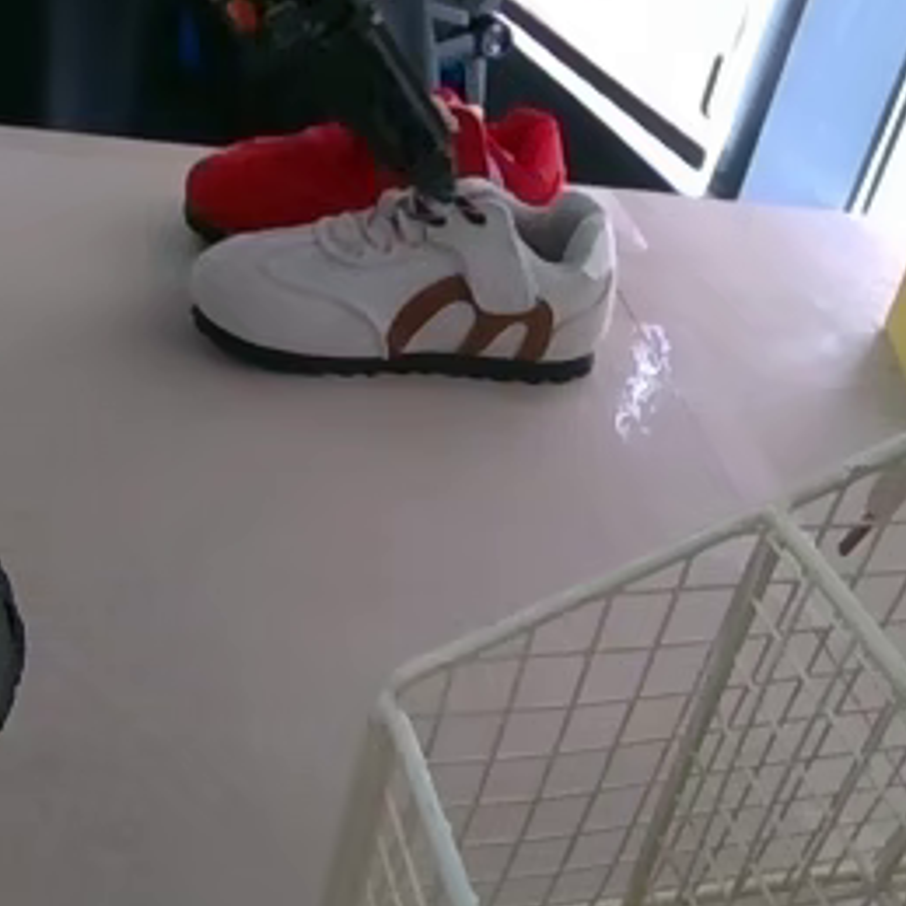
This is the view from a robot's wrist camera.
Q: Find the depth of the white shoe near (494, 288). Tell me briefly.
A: 50.4 centimetres, roughly.
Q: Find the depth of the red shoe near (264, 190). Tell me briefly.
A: 56.4 centimetres, roughly.
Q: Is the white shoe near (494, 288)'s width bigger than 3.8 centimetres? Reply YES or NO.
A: YES
